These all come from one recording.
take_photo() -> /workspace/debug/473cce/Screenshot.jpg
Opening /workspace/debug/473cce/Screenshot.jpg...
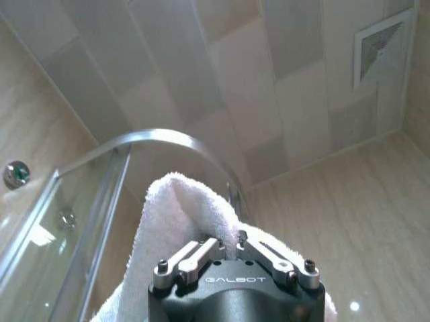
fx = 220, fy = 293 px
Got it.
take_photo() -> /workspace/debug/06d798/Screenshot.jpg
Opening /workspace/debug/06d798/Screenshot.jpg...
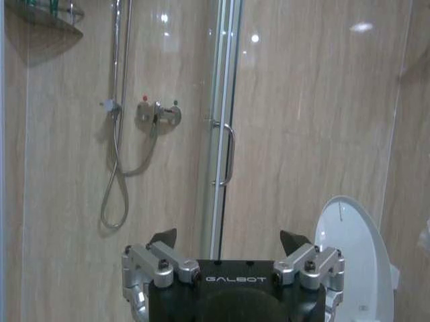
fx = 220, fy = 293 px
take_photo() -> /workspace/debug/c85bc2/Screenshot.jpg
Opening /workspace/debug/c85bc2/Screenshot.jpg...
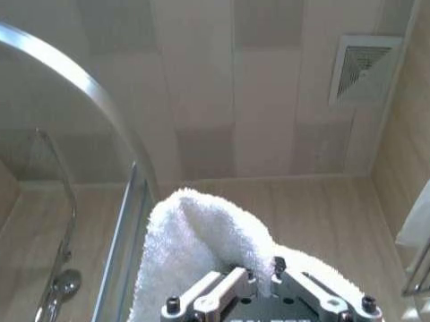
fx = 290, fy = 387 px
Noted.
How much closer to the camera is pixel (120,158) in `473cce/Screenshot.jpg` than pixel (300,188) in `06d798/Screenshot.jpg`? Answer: 0.2m.
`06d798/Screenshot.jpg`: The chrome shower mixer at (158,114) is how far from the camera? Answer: 1.0m.
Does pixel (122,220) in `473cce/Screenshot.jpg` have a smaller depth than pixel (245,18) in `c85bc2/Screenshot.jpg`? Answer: No.
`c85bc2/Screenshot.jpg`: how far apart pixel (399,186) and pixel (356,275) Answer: 0.4m.
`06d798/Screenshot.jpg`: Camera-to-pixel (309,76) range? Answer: 1.2m.
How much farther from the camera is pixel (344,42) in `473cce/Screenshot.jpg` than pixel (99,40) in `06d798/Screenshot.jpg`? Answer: 0.2m.
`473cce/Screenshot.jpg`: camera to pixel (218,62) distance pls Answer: 1.2m.
